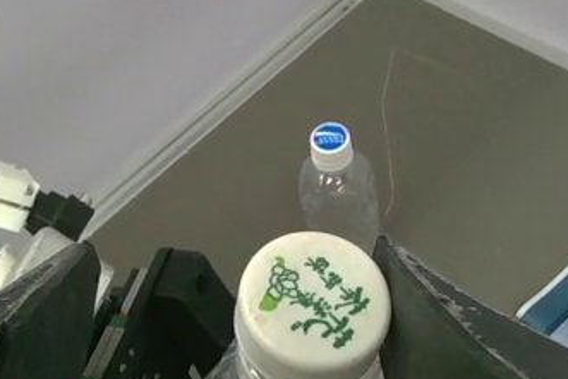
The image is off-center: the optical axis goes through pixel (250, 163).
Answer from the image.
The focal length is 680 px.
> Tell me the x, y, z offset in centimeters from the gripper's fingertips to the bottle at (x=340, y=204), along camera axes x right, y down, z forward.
7.5, 1.3, 38.7
